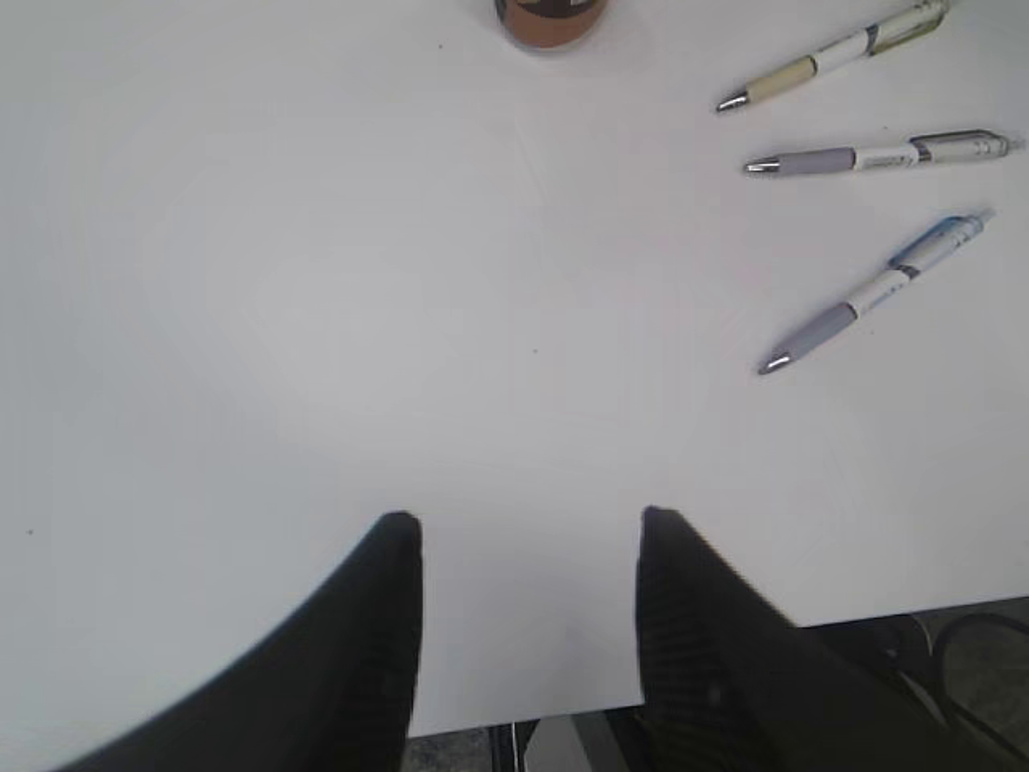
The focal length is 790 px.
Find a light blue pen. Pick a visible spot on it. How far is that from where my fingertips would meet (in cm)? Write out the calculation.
Where the fingertips would meet: pixel (529, 568), depth ≈ 12.0 cm
Light blue pen: pixel (955, 232), depth ≈ 40.3 cm
Ahead = object depth − fingertip depth = 40.3 − 12.0 = 28.3 cm
Right of the fingertips ≈ 22.0 cm
Down from the fingertips ≈ -9.6 cm
Straight-line distance = √(ahead² + right² + down²) = √(28.3² + 22.0² + (-9.6)²) = 37.1 cm
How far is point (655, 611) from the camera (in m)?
0.106
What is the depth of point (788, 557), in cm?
38.8
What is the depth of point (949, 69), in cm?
42.1
